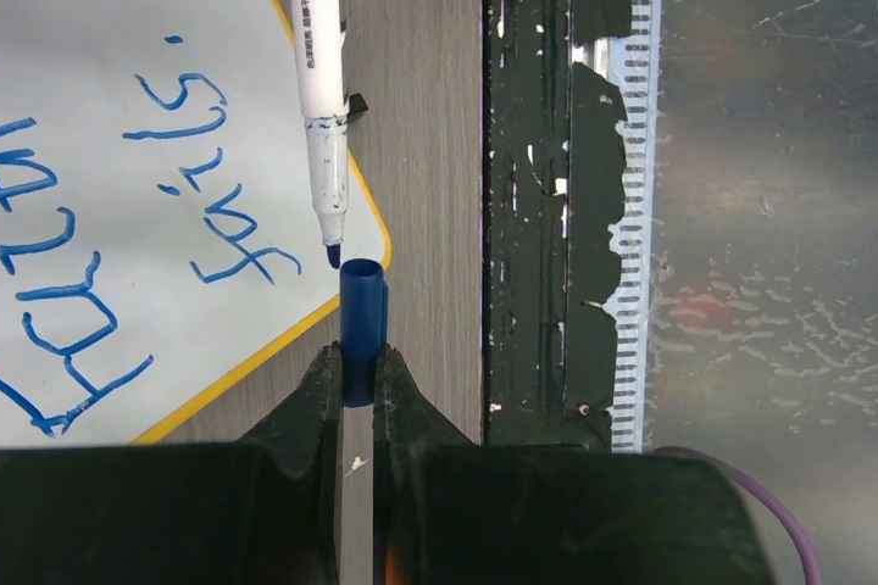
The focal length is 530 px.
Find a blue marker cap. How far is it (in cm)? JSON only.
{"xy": [362, 285], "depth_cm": 12.8}
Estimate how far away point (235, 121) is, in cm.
29.3
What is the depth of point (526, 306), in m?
0.408
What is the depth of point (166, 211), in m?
0.245
